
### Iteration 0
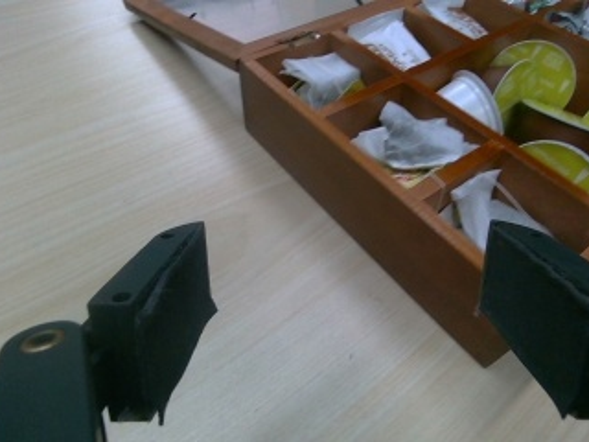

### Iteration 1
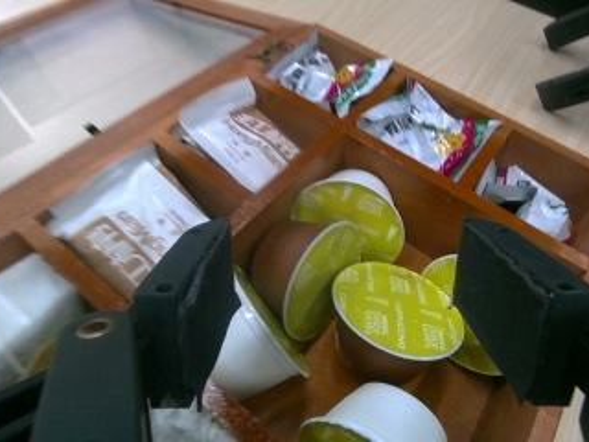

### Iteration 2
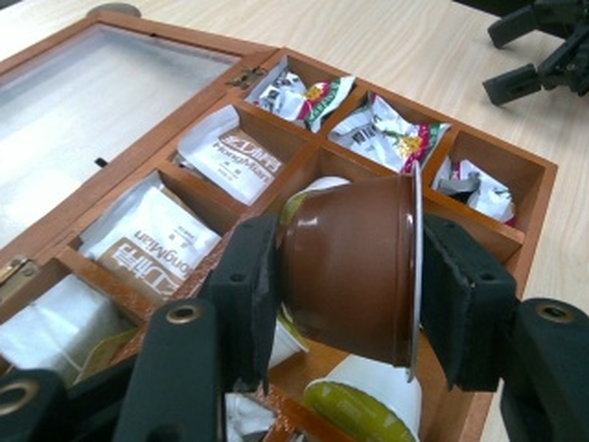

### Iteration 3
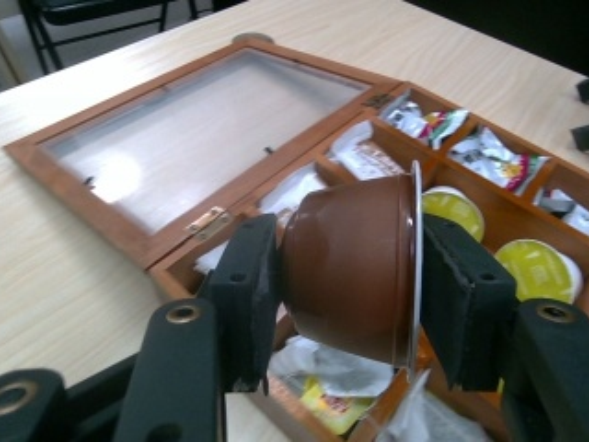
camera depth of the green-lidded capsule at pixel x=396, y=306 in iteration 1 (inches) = 6.0
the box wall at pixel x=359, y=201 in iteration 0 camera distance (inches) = 7.3
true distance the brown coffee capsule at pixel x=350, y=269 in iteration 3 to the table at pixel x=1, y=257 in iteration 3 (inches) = 10.5
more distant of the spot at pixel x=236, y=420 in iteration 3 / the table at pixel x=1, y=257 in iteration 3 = table at pixel x=1, y=257 in iteration 3
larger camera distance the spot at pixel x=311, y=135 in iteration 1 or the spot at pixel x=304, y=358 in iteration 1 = spot at pixel x=311, y=135 in iteration 1
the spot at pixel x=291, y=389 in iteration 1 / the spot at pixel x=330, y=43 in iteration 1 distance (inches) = 7.6
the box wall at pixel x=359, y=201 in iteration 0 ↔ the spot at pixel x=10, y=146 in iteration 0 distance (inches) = 8.4
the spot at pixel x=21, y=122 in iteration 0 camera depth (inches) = 10.2
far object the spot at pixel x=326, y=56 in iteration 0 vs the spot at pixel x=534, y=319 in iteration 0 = spot at pixel x=326, y=56 in iteration 0
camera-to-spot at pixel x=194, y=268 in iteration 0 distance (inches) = 3.5
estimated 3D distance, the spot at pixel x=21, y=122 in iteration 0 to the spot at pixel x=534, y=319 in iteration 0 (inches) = 11.8
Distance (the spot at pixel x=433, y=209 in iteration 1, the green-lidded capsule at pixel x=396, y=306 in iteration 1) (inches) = 2.2
